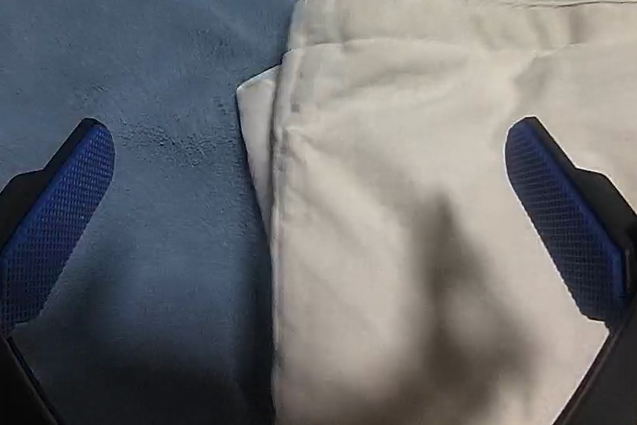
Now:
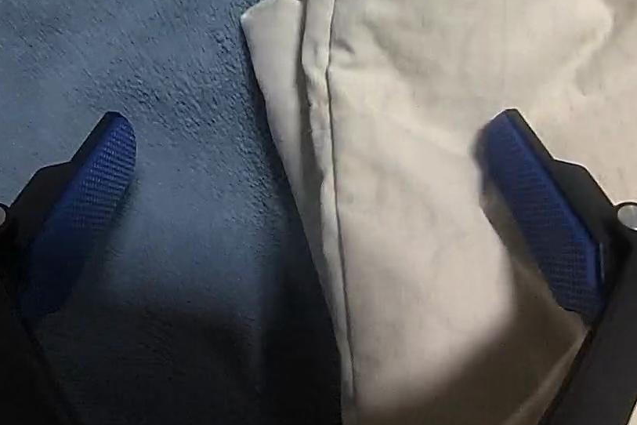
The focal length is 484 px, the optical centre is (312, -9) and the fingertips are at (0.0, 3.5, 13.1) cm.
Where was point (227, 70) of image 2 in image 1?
[225, 127]
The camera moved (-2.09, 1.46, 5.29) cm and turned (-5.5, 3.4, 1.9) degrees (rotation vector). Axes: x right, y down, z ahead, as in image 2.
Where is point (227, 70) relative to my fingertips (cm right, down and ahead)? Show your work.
Match in image 1: (225, 127)
Lens distortion: too large to triangulate
Estimated depth: about 13.8 cm
Right of the camera = (x - centre x) * depth / focal length = (227 - 312) * 13.8 / 484 = -2.4 cm
Down from the camera = (y - centre y) * depth / focal length = (70 - (-9)) * 13.8 / 484 = 2.3 cm
From the fingertips = (right, down, depth) - fingertips = (-2.4, 2.3, 13.8) - (0.0, 3.5, 13.1) = (-2.4, -1.2, 0.7) cm
Between the fingers? maybe
